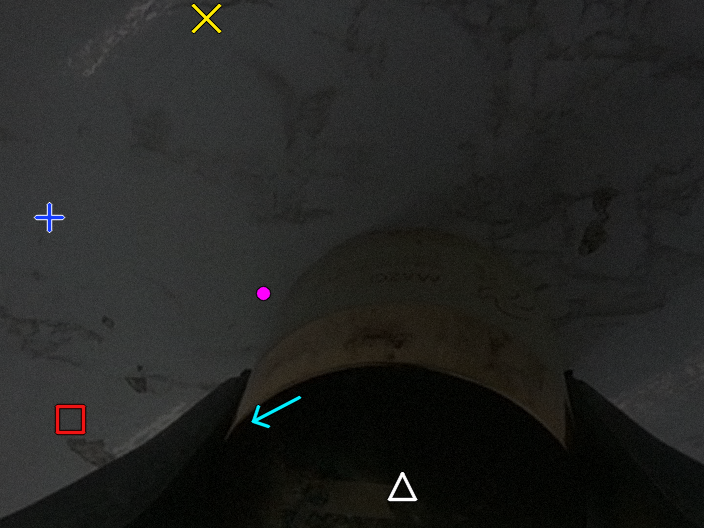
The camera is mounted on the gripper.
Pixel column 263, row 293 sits 15.2 centimetres from the camera.
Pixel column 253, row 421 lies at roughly 11.2 centimetres from the camera.
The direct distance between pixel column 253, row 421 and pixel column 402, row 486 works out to 2.4 centimetres.
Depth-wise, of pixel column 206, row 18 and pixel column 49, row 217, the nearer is pixel column 206, row 18.
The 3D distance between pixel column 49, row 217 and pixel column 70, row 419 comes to 4.9 centimetres.
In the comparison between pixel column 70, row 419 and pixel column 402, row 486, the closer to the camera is pixel column 402, row 486.
